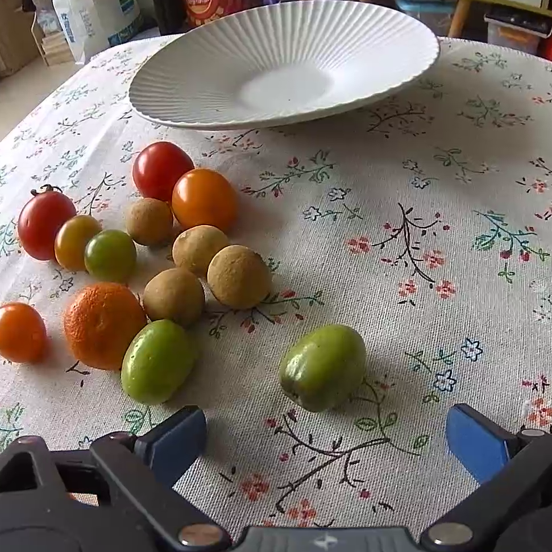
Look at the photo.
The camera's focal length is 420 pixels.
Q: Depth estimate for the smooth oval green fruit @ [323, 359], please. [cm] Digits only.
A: 14
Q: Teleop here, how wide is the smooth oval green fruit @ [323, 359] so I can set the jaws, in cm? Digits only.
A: 3
